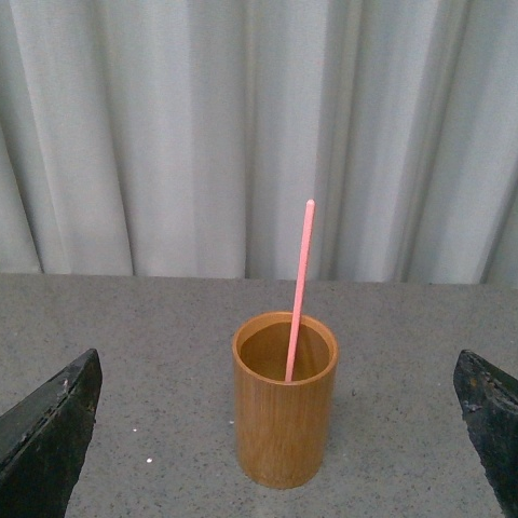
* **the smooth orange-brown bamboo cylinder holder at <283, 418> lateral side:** right
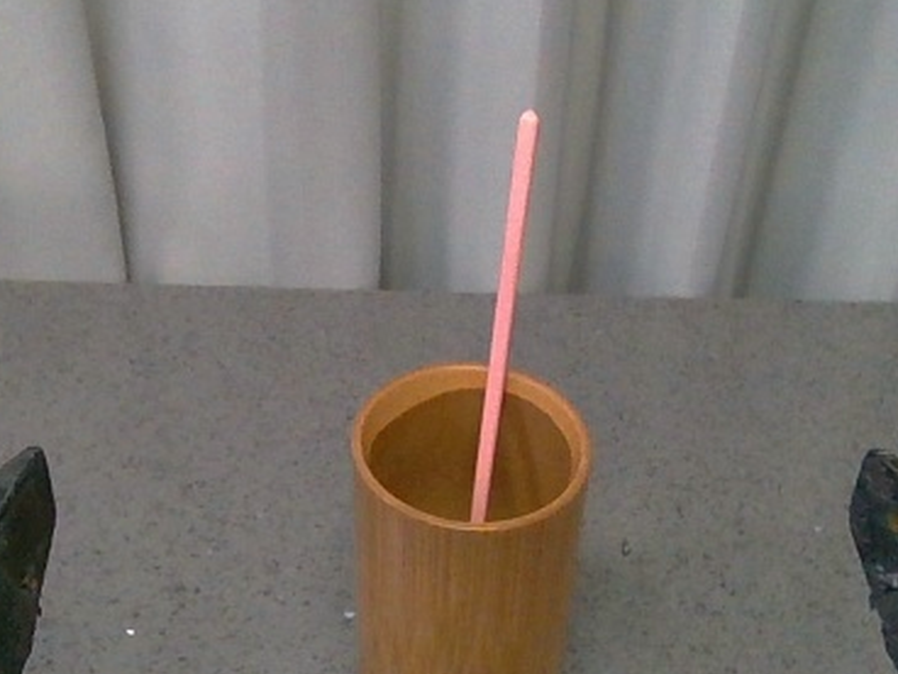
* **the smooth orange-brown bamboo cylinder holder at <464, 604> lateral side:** right
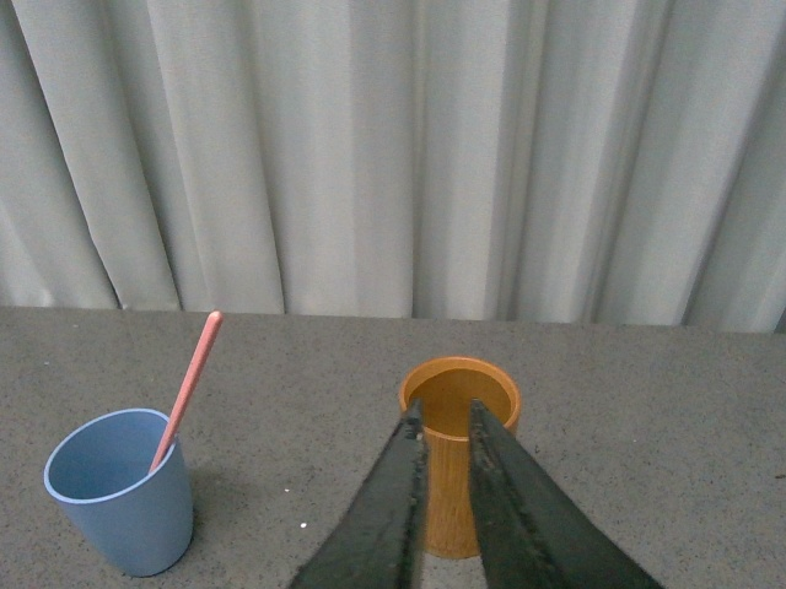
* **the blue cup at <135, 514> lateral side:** left
